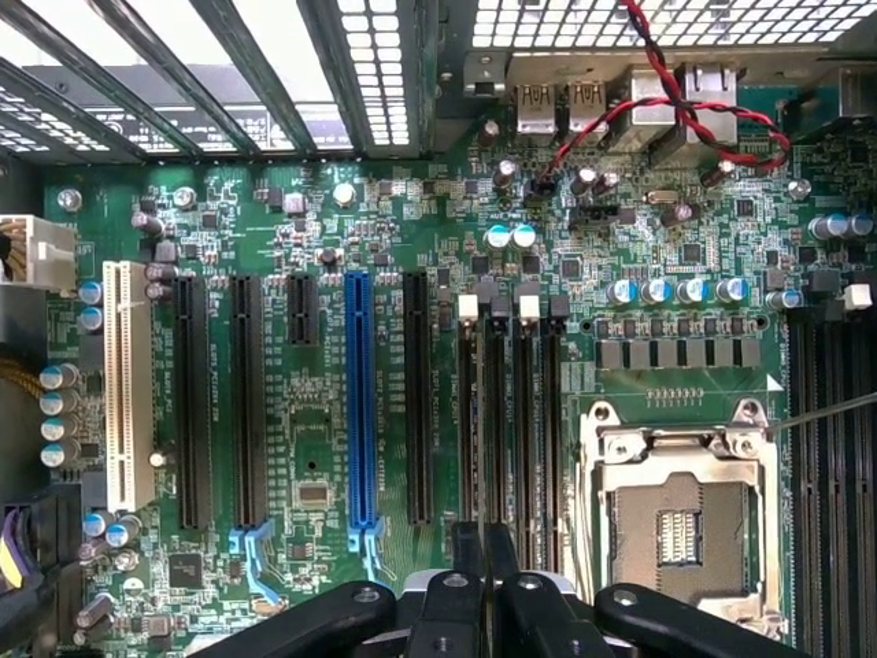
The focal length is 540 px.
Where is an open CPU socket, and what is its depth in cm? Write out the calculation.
Pixel: (678, 514)
Edges: (579, 522), (777, 518)
Size in pixels = sqrt((777 - 579)^2 + (522 - 518)^2) = 198 px
True size ≈ 7.6 cm
Depth = focal length * true size / size in pixels = 540 * 7.6 / 198 = 20.7 cm
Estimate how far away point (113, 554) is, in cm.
19.5
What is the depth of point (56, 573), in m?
0.180
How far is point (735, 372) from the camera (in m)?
0.200
